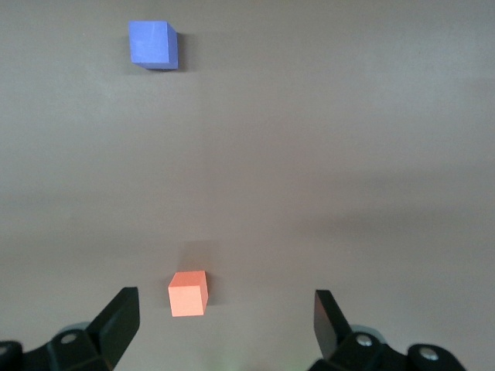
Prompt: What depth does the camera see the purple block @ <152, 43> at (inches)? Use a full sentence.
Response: In this image, the depth of the purple block @ <152, 43> is roughly 18.2 in.

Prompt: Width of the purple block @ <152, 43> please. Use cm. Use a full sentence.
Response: Measured across, the purple block @ <152, 43> comes to 7.6 cm.

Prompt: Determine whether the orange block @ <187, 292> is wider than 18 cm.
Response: no

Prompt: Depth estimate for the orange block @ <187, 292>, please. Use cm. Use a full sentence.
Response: The orange block @ <187, 292> appears at a camera distance of 56.0 cm.

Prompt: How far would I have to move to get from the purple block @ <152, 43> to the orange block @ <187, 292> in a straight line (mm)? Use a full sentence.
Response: In the real scene, the purple block @ <152, 43> and the orange block @ <187, 292> are separated by 434 mm, point to point.

